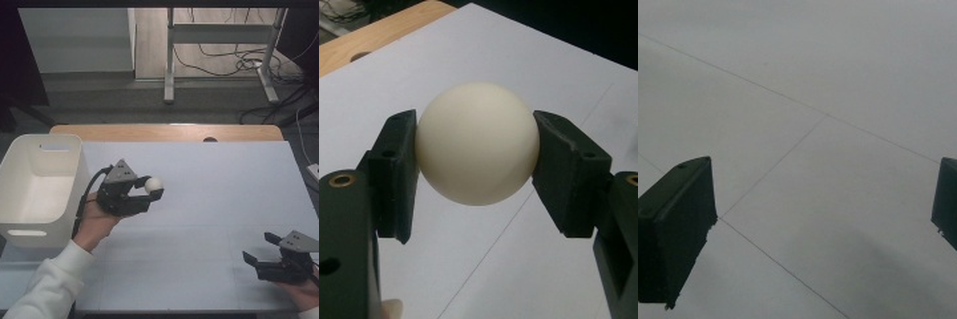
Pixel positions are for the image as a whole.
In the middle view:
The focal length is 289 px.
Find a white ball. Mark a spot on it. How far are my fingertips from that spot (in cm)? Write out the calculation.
Where the fingertips would meet: pixel (468, 146), depth ≈ 10.8 cm
White ball: pixel (478, 142), depth ≈ 9.5 cm
Ahead = object depth − fingertip depth = 9.5 − 10.8 = -1.3 cm
Right of the fingertips ≈ 0.3 cm
Down from the fingertips ≈ -0.1 cm
Straight-line distance = √(ahead² + right² + down²) = √((-1.3)² + 0.3² + (-0.1)²) = 1.3 cm
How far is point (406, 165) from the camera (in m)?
0.085
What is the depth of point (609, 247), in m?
0.075
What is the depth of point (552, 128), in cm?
9.7
